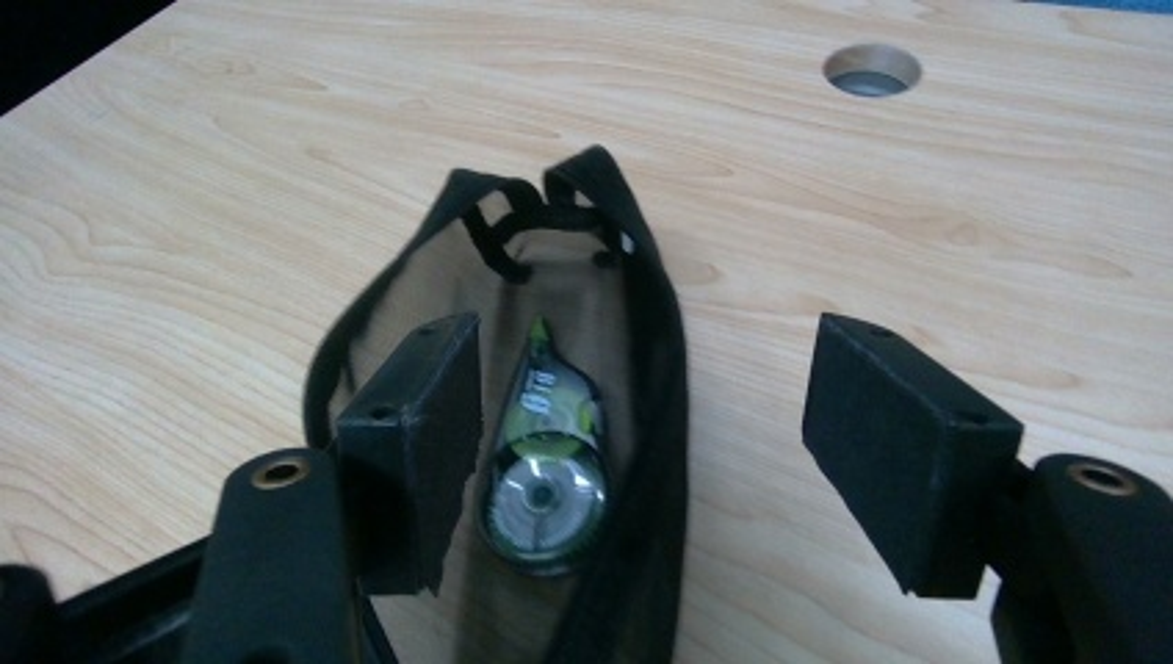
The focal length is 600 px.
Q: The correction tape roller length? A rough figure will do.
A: 75 mm
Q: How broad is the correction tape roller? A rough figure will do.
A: 36 mm
